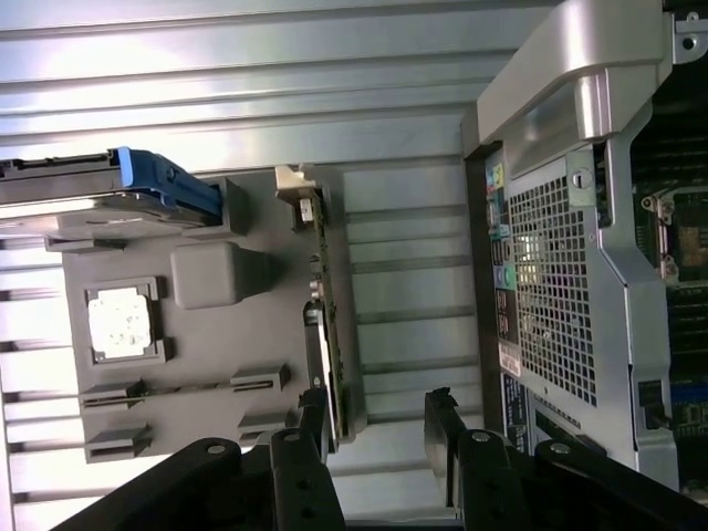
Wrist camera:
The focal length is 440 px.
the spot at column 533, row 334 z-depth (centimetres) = 26.4
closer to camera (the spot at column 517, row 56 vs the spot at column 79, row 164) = spot at column 79, row 164
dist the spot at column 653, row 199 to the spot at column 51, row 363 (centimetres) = 47.7
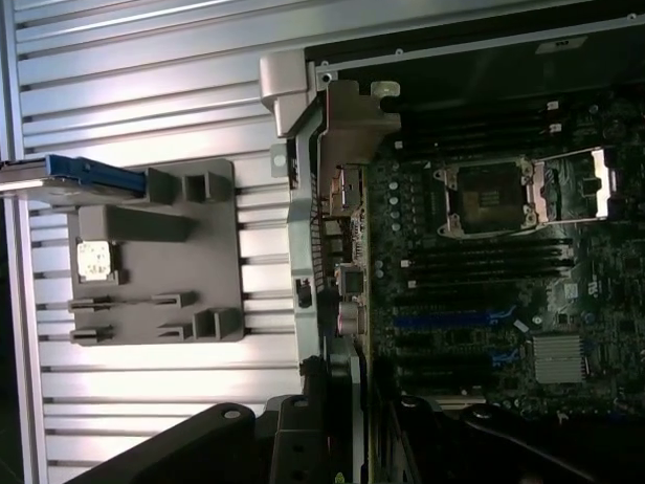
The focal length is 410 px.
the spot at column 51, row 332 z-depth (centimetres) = 52.0
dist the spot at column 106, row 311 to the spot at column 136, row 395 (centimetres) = 10.8
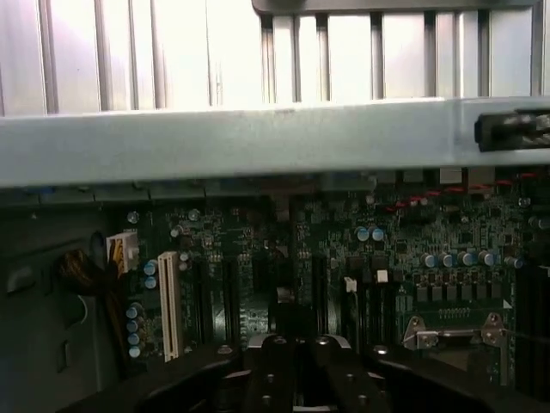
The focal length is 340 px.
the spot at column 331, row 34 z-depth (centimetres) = 24.4
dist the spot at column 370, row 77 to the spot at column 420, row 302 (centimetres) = 16.5
